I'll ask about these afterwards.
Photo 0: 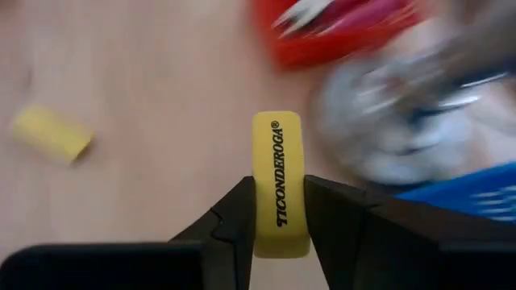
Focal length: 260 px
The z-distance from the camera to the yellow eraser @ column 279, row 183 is 3.9 inches.
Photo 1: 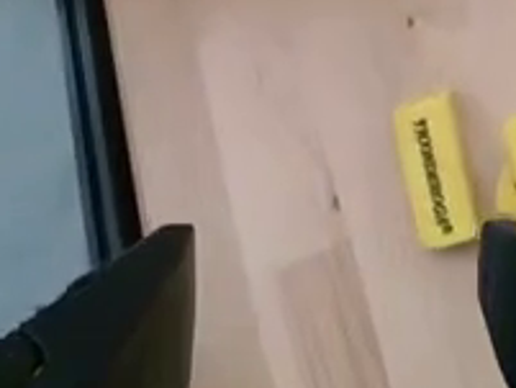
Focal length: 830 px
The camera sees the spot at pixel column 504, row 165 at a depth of 11.1 inches.
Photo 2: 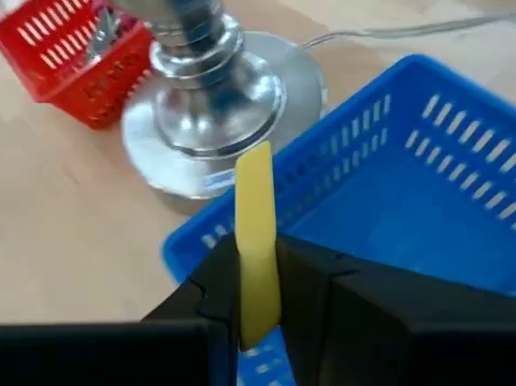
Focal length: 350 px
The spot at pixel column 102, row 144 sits 10.0 inches from the camera.
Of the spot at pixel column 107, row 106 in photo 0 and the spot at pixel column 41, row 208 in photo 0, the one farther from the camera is the spot at pixel column 107, row 106 in photo 0.
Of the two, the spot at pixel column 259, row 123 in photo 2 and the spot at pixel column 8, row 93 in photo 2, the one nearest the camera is the spot at pixel column 259, row 123 in photo 2.
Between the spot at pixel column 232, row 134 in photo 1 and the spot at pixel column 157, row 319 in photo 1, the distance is 10.7 inches.
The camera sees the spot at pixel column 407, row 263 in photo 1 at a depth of 11.9 inches.
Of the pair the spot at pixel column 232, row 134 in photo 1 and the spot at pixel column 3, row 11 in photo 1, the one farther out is the spot at pixel column 3, row 11 in photo 1.
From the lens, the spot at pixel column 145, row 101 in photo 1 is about 15.4 inches away.
